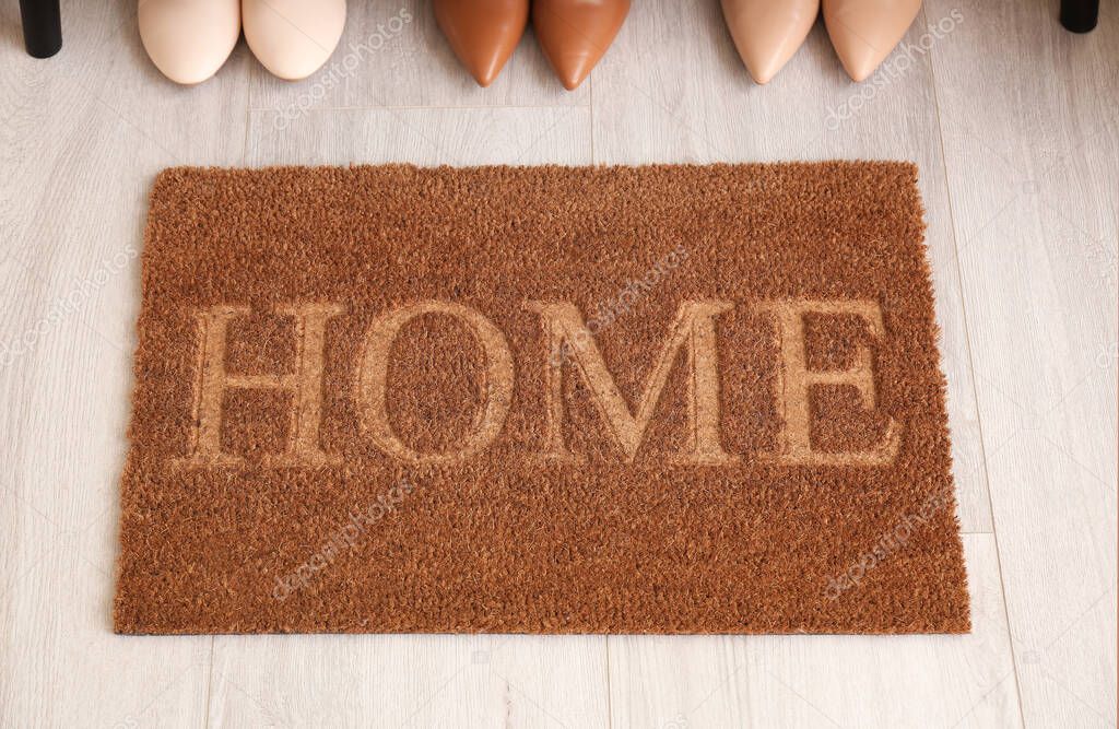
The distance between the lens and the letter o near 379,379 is 102 centimeters.
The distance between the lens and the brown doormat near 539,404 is 101 centimeters.
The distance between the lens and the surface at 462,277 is 104 centimeters.
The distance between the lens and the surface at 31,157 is 108 centimeters.
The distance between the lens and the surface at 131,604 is 97 centimeters.
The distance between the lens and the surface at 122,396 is 102 centimeters.
